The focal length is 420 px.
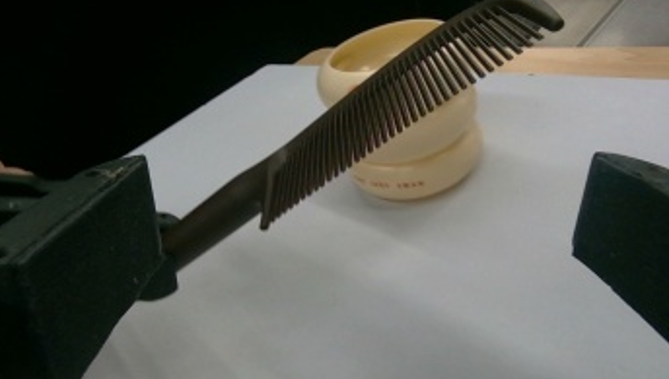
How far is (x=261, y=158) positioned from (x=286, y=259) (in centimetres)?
15.4

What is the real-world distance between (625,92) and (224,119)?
41.8 cm

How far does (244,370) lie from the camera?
0.23 m

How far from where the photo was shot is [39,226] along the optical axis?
2.44 inches

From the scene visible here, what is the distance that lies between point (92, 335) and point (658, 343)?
0.21 metres

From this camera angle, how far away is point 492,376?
0.627 ft

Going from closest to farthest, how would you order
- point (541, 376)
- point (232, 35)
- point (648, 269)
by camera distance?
point (648, 269) → point (541, 376) → point (232, 35)

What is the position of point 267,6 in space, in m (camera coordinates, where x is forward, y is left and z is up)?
(1.328, 0.214, 0.584)

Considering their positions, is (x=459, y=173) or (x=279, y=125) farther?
(x=279, y=125)

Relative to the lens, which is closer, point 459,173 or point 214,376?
point 214,376

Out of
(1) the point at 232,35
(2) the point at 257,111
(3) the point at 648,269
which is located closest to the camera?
(3) the point at 648,269

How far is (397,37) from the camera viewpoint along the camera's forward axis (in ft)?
0.99

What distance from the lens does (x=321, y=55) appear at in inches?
25.80

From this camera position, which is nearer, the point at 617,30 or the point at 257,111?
the point at 257,111

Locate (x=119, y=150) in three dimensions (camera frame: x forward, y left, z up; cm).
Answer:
(120.0, 61.3, 11.2)

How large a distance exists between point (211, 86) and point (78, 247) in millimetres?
1319

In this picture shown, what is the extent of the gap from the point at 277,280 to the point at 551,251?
16.6 centimetres

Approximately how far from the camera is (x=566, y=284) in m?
0.21

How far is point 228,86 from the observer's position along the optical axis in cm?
133.2

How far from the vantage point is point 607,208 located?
0.09m

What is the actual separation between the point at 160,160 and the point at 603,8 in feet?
7.92

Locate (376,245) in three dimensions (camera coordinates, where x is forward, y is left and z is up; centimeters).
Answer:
(27.7, -2.7, -3.6)

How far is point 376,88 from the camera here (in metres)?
0.14
